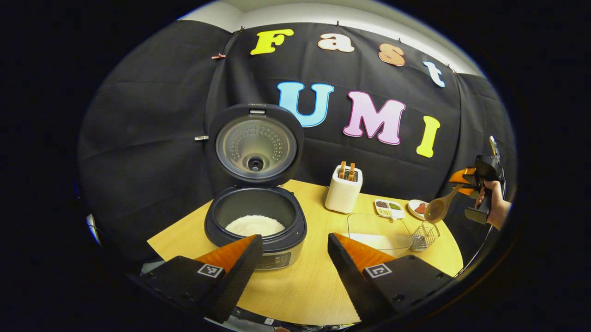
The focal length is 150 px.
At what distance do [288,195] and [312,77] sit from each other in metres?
0.765

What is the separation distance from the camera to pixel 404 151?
690 millimetres

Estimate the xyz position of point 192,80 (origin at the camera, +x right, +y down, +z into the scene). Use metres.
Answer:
(-0.645, -0.635, 0.581)

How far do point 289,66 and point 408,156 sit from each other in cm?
94.3

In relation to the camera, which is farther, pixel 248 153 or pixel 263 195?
pixel 263 195

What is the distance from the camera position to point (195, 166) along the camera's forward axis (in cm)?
81.8

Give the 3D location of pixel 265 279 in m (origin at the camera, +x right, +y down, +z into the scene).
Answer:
(-0.072, 0.298, 0.251)

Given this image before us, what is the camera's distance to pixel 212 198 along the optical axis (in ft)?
3.254

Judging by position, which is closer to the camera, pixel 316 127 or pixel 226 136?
pixel 226 136

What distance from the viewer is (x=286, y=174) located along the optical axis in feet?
1.354

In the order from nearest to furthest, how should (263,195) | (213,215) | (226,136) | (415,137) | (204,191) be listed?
1. (213,215)
2. (226,136)
3. (263,195)
4. (415,137)
5. (204,191)

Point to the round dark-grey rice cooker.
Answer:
[255, 221]

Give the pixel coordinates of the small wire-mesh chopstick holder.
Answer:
(425,236)

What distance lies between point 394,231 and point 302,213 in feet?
1.403

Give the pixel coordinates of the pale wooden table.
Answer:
(304, 286)

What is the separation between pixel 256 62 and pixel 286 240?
1107 mm

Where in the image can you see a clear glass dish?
(378, 230)

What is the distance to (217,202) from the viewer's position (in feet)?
1.026

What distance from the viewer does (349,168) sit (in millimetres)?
667

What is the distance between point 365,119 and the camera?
2.323ft

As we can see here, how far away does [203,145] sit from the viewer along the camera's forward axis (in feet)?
2.824
